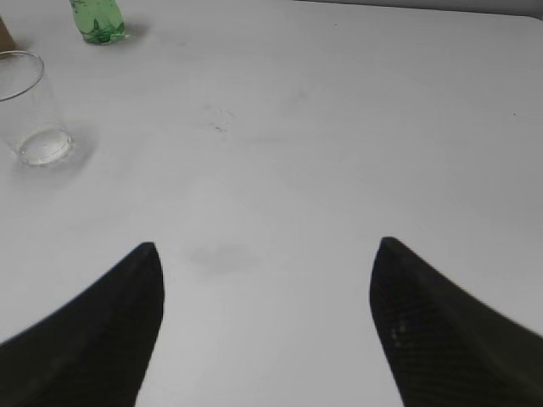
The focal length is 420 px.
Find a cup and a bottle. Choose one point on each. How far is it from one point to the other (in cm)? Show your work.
Cup: at (32, 129), depth ≈ 39.7 cm
Bottle: at (98, 17), depth ≈ 54.6 cm
Gap across the image ≈ 16.7 cm
Depth gap = 54.6 − 39.7 = 14.9 cm
Total distance = √(gap across the image² + depth gap²) = √(16.7² + 14.9²) = 22.4 cm
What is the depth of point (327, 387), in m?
0.294
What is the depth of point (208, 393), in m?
0.293
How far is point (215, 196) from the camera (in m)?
0.402
